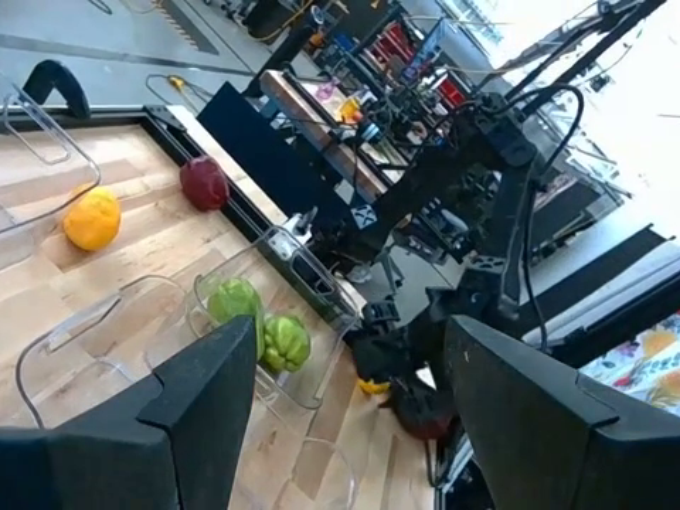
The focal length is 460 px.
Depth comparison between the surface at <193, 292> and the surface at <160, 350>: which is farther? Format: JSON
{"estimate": "surface at <193, 292>"}
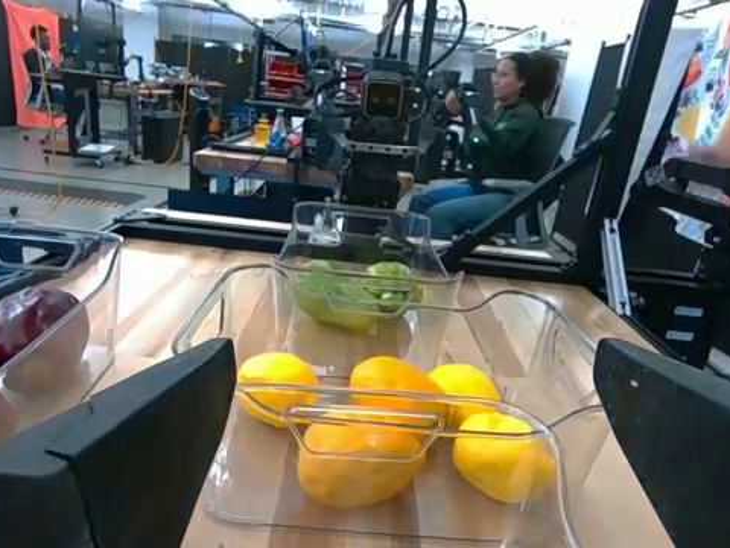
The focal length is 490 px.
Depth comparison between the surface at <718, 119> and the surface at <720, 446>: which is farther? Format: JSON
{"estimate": "surface at <718, 119>"}
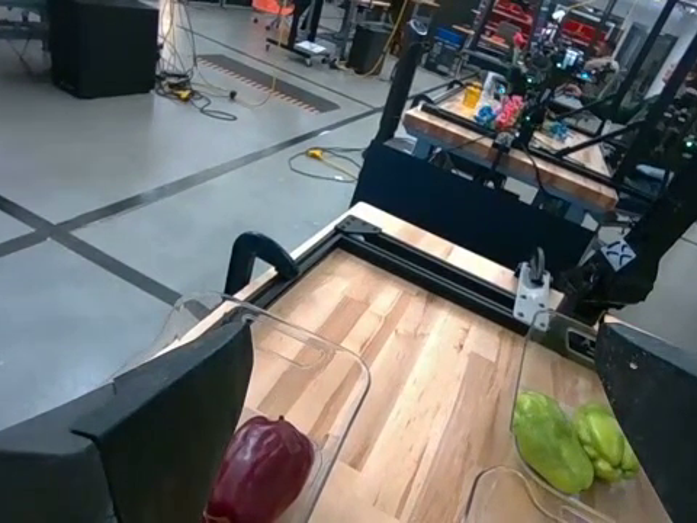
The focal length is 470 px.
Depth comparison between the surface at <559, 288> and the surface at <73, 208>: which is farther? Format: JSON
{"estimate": "surface at <73, 208>"}
